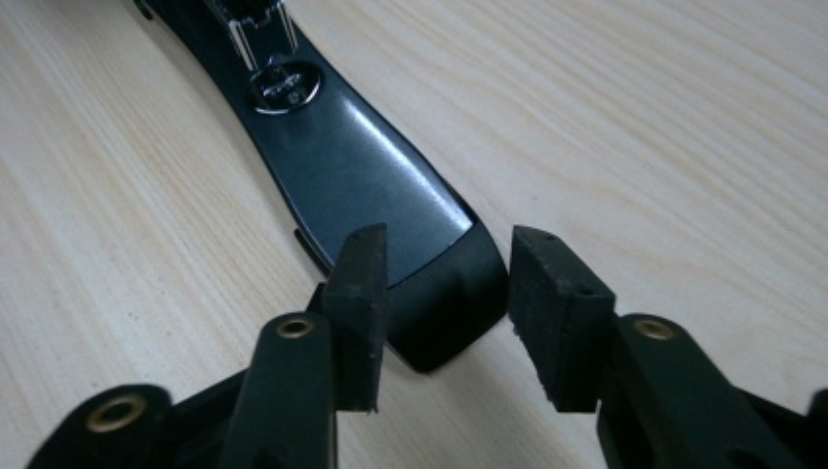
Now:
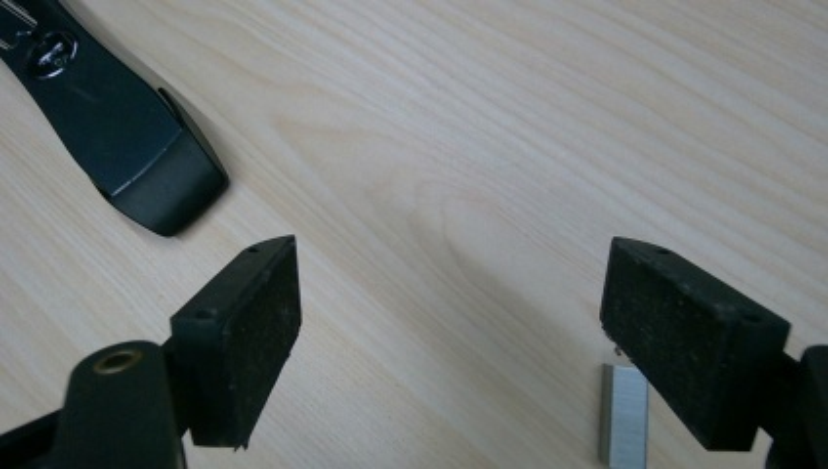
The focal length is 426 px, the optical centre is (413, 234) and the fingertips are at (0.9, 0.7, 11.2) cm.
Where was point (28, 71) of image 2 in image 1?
[249, 101]
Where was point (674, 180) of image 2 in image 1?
out of view
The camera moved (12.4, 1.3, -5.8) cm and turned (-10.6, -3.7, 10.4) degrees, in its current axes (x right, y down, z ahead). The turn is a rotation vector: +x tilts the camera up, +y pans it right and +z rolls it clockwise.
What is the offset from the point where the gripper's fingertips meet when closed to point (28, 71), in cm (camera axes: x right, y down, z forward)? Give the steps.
Match in image 1: (249, 101)
Lens distortion: small
Corrected for the turn = (249, 101) rotated by (10.6, 3.7, -10.4) degrees = (240, 45)
Disparity in x = 240 - 28 = 212 px
Pixels from centre = 240 - 413 = -173 px
Depth = (focal length × move right - pixels from centre × move ahead) / disparity = (426 × 12.4 - (-173) × (-5.8)) / 212 = (5282.4 - 1003.4) / 212 = 4279 / 212 = 20.2 cm
Right of the camera ≈ -18.4 cm
Down from the camera ≈ -7.8 cm
From the fingertips = (right, down, depth) - fingertips = (-18.4, -7.8, 20.2) - (0.9, 0.7, 11.2) = (-19.3, -8.5, 9.0) cm
If I closed now, would that point be between the fingertips? no
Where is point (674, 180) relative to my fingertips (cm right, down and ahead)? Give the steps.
Match in image 1: out of view, so can't triangulate
Estimated depth ≈ 17.1 cm
Right of the camera = (x - centre x) × depth / focal length = (674 - 413) × 17.1 / 426 = 10.5 cm
Down from the camera = (y - centre y) × depth / focal length = (180 - 234) × 17.1 / 426 = -2.2 cm
From the fingertips = (right, down, depth) - fingertips = (10.5, -2.2, 17.1) - (0.9, 0.7, 11.2) = (9.6, -2.9, 5.9) cm
If I closed now, would that point be between the fingertips? no
